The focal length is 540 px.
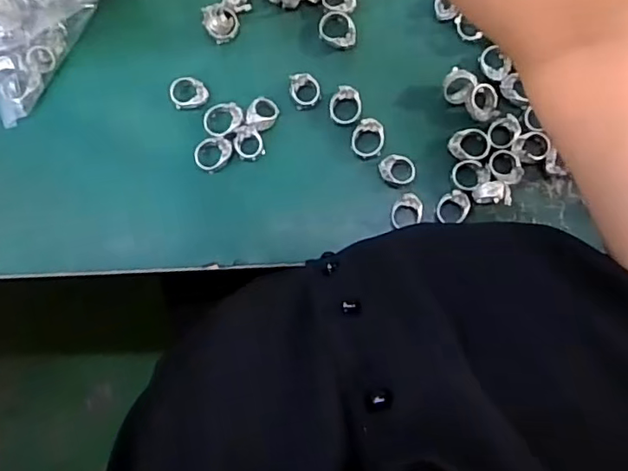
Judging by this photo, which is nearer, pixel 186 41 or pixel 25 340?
pixel 186 41

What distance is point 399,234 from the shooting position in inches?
12.08

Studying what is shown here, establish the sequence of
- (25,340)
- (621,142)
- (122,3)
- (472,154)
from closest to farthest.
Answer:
(621,142) < (472,154) < (122,3) < (25,340)

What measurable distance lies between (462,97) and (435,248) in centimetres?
19.1

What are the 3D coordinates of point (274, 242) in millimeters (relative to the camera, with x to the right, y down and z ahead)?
(-32, 6, 438)

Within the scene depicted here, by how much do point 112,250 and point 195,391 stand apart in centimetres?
22.7

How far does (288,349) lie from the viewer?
255mm

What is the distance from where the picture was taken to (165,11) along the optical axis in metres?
0.46

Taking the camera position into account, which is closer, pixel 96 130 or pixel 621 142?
pixel 621 142

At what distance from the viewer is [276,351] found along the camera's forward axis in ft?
0.84

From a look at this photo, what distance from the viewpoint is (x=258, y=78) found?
0.45 m

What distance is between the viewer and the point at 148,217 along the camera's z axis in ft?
1.46

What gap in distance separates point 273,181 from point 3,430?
1066 mm

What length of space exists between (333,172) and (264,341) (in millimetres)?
209

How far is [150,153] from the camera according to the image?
1.494 feet

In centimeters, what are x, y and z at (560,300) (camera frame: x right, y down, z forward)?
(10.3, 2.7, 22.6)

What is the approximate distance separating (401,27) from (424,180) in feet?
0.42

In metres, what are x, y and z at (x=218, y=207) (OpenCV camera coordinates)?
(-0.078, -0.023, 0.444)

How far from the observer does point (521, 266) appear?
0.833ft

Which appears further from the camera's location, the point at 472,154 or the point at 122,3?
the point at 122,3

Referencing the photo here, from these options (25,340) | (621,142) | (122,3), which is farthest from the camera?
(25,340)

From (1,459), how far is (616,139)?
4.388ft

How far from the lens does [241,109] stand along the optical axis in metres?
0.44
